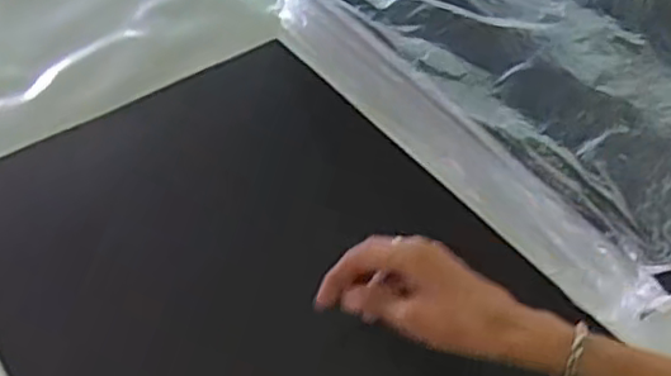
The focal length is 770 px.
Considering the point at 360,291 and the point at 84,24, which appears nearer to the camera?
the point at 360,291

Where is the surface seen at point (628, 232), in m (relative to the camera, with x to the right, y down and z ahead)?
(0.246, 0.037, 0.636)

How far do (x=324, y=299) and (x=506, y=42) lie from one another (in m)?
0.393

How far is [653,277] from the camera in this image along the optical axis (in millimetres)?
601

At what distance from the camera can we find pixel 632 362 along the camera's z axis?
452 mm

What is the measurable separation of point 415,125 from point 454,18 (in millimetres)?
147

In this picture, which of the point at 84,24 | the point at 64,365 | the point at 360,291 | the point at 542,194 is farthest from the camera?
the point at 84,24

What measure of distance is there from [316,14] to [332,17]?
0.025m

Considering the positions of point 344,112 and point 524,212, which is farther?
point 344,112

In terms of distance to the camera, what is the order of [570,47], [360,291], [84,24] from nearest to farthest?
[360,291] < [570,47] < [84,24]

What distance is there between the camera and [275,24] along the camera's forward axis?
88.3cm

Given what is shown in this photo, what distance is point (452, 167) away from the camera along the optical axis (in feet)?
2.387

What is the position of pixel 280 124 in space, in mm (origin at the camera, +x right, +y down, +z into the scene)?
(-55, -66, 796)

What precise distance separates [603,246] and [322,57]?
36.1cm

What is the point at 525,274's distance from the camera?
664 millimetres

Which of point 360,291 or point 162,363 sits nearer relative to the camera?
point 360,291

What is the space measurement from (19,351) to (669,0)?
29.45 inches

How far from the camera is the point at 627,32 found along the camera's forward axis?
0.820 m

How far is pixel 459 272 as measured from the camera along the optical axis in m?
0.501

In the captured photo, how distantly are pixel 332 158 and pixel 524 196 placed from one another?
0.199 metres

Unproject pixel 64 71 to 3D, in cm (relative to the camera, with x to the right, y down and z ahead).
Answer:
(-28.3, -12.3, 82.6)

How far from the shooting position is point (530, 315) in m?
0.480

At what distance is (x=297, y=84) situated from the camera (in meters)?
0.822
